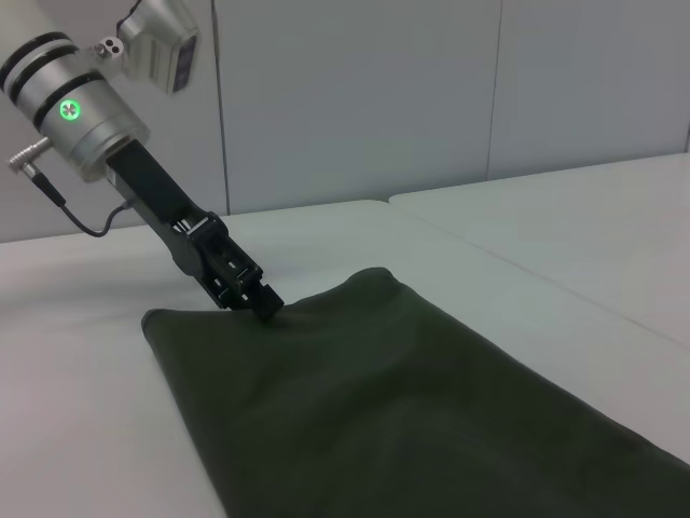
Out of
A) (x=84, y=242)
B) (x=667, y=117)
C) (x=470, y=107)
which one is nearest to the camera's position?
(x=84, y=242)

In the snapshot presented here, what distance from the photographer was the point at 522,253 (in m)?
0.67

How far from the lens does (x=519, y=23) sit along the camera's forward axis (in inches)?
35.22

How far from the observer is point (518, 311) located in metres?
0.53

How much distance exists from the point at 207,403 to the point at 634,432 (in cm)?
24.7

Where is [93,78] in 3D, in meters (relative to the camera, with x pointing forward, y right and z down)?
(0.469, -0.183, -0.130)

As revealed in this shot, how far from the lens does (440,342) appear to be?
0.46m

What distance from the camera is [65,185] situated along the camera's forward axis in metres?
0.71

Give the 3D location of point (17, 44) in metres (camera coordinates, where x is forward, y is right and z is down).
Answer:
(0.443, -0.224, -0.146)

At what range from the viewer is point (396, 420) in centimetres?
37.7

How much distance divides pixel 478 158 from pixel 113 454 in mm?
708

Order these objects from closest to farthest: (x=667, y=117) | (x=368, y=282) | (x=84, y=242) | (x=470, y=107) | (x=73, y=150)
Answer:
(x=73, y=150) < (x=368, y=282) < (x=84, y=242) < (x=470, y=107) < (x=667, y=117)

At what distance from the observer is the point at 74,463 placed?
0.36 metres

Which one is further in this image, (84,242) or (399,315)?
(84,242)

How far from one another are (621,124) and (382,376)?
796 mm

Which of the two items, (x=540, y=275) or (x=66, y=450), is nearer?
(x=66, y=450)

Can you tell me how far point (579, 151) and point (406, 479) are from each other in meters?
0.82

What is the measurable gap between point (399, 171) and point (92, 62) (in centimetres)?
48.8

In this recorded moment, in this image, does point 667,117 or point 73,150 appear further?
point 667,117

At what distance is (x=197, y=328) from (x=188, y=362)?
47 millimetres

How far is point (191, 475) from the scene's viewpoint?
13.73 inches

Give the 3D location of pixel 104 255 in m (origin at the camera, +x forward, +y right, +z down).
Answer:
(0.662, -0.249, -0.006)

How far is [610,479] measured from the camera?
0.33m
